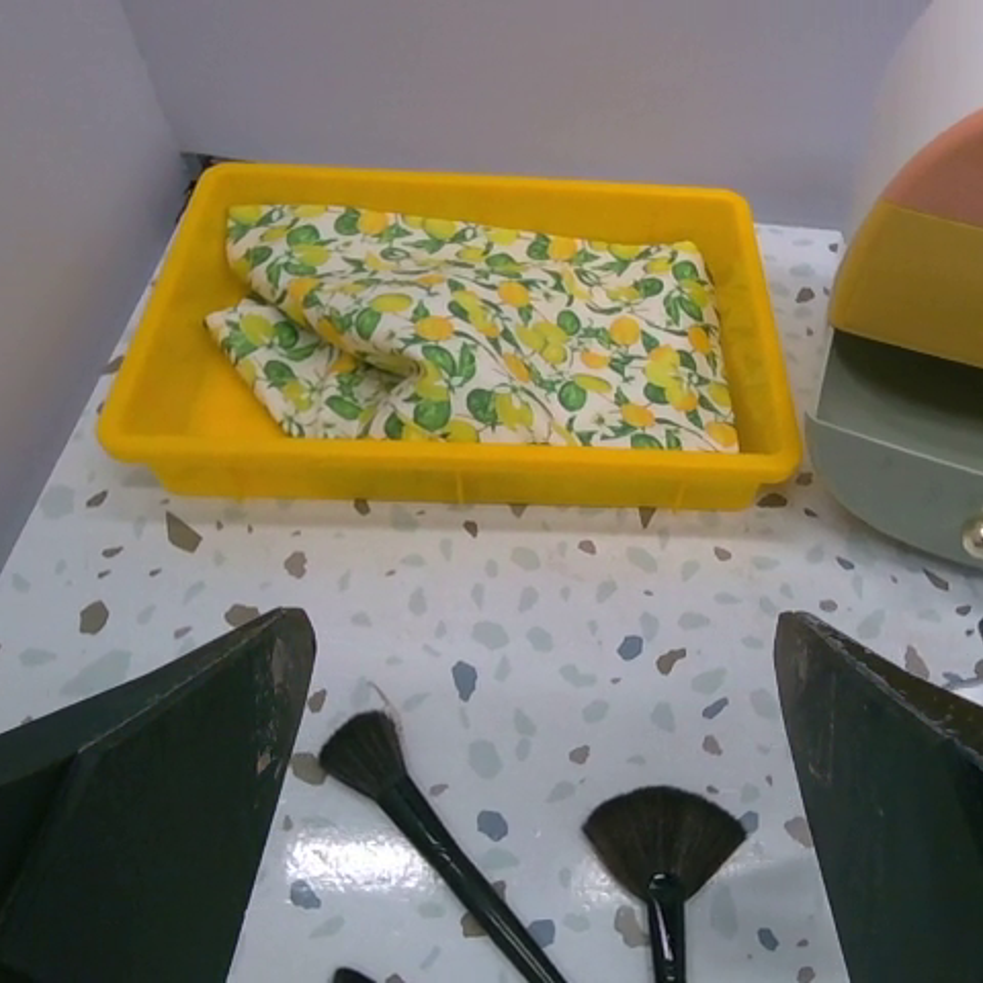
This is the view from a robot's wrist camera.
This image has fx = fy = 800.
Prompt: the thin brush at (662, 840) less than 5.4 inches from the end effector fingertips
(yes/no)
Response: No

